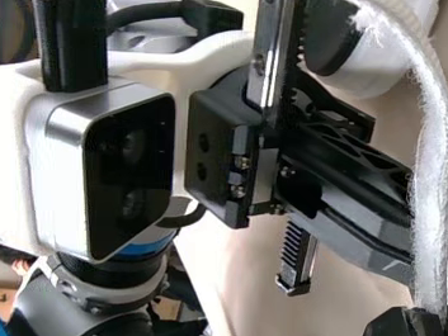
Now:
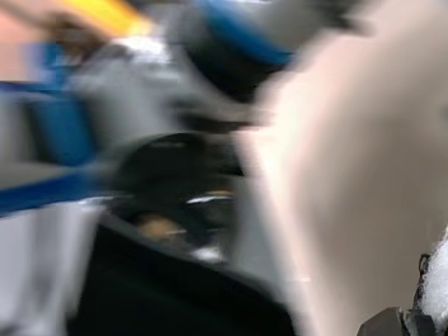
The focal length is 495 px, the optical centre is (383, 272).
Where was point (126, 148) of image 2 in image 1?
out of view
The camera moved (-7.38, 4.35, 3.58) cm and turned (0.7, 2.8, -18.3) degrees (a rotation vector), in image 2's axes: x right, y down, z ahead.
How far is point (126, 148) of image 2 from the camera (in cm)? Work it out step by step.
In image 1: out of view, so can't triangulate
Estimated depth ≈ 22.4 cm
